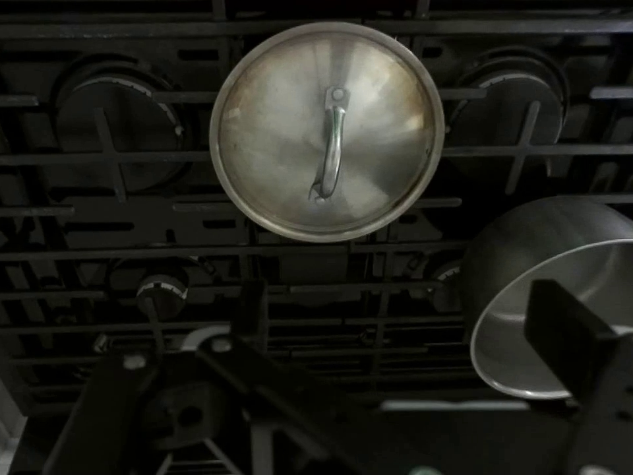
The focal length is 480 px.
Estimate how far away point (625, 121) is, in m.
0.429
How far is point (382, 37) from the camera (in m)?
0.348
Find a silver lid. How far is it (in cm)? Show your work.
Pixel: (328, 117)
Opposite edges: (225, 81), (427, 182)
Size in the image = sqrt((427 - 225)^2 + (182 - 81)^2) = 226 px
Actual size: about 17.9 cm
Depth = focal length * actual size / size in the image = 480 * 17.9 / 226 = 38.0 cm
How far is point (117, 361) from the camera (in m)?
0.106
